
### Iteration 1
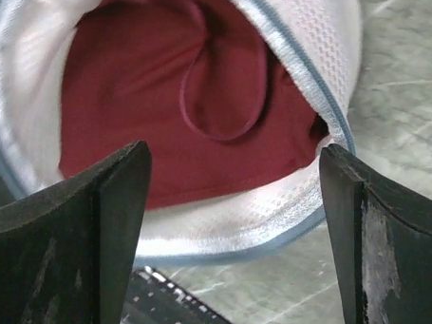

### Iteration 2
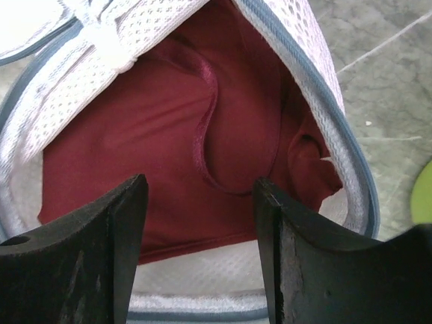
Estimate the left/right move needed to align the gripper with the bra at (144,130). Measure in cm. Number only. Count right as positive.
-3.3
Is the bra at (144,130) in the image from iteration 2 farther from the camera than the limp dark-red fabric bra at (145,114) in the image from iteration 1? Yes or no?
no
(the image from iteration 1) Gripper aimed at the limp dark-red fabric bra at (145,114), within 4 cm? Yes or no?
no
